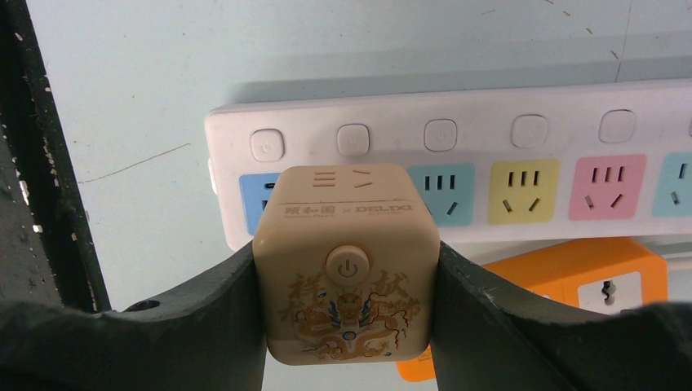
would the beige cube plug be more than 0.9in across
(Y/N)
Y.
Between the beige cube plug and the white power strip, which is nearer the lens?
The beige cube plug.
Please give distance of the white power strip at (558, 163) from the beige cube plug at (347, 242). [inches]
5.1in.
